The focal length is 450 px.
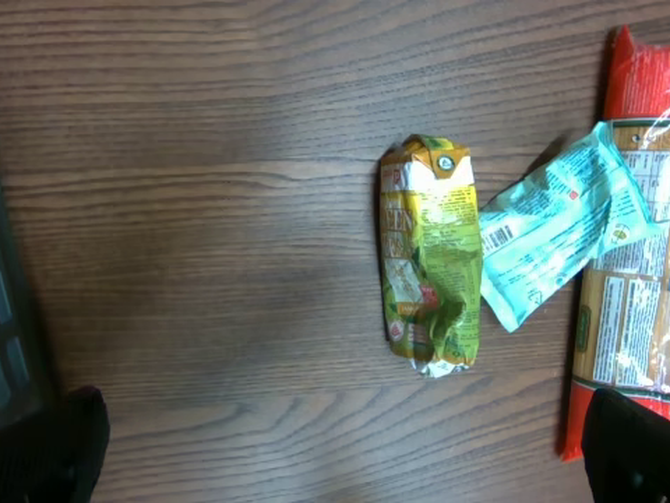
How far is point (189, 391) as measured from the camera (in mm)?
307

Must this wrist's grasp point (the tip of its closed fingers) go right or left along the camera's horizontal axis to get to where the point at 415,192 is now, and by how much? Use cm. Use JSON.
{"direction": "right", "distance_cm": 4.5}

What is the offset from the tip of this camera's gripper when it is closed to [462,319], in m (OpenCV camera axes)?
(0.073, 0.005, 0.163)

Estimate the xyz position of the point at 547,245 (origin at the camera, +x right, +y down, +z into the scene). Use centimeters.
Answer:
(13.9, -0.4, 29.4)

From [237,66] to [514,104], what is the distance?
0.185 metres

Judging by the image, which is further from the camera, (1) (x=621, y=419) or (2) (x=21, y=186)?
(2) (x=21, y=186)

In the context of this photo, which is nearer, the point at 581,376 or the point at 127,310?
the point at 127,310

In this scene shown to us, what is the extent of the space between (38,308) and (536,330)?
34.1 centimetres

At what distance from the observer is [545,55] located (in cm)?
30.6

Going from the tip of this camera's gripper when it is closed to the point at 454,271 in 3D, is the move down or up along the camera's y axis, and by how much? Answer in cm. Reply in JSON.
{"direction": "up", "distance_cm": 2.2}

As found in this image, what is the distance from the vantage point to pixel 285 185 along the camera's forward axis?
11.67 inches

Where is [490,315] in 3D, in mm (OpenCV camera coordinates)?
(113, 46, 327)

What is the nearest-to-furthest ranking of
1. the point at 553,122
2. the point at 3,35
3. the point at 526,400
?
the point at 3,35, the point at 553,122, the point at 526,400

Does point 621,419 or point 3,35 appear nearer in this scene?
point 621,419

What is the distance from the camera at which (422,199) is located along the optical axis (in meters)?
0.255

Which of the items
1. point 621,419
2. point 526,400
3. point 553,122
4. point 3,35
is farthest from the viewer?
point 526,400

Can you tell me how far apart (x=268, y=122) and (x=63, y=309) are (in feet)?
0.582

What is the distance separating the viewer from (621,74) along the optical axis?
0.966 feet

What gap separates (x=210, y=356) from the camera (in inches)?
12.03

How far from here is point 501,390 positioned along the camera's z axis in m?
0.336

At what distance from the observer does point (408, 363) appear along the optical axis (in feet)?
1.064

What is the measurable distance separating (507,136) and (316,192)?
13.7cm

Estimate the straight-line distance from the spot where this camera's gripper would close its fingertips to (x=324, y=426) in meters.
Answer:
0.245

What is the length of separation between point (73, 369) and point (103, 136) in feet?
0.497

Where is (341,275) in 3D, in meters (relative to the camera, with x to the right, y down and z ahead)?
(0.004, 0.017, 0.309)

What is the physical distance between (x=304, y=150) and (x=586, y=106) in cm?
20.0

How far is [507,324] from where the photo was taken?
1.017ft
